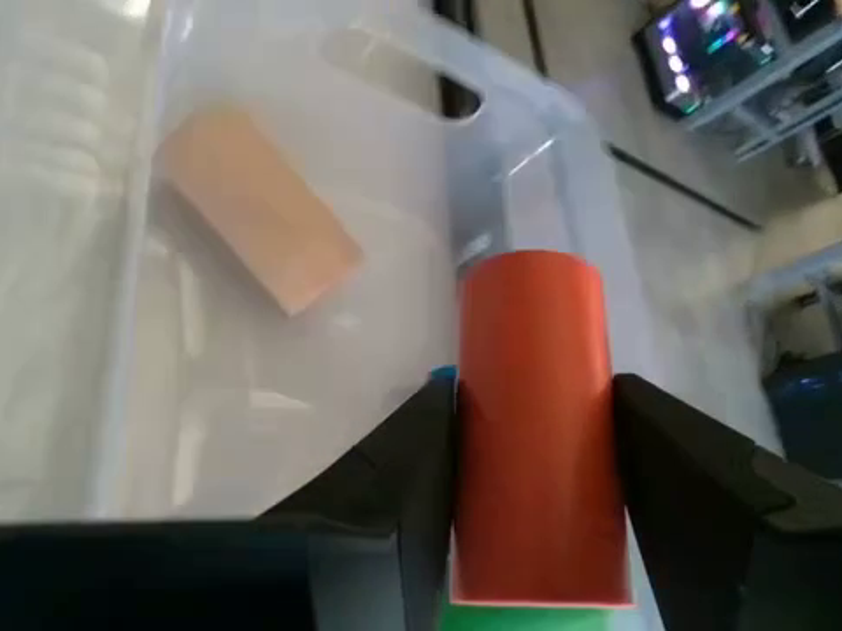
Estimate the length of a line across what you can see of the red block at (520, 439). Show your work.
True size ~ 2.5 cm
Edges: (461, 440), (613, 438)
Size in pixels = sqrt((613 - 461)**2 + (440 - 438)**2) = 152 px
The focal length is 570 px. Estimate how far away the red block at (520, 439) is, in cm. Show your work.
Distance = focal length * true size / size in pixels = 570 * 2.5 / 152 = 9.4 cm
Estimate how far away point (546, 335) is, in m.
0.099
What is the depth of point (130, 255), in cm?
16.8
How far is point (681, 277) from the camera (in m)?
2.284
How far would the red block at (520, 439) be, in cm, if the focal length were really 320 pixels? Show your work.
Distance = focal length * true size / size in pixels = 320 * 2.5 / 152 = 5.3 cm
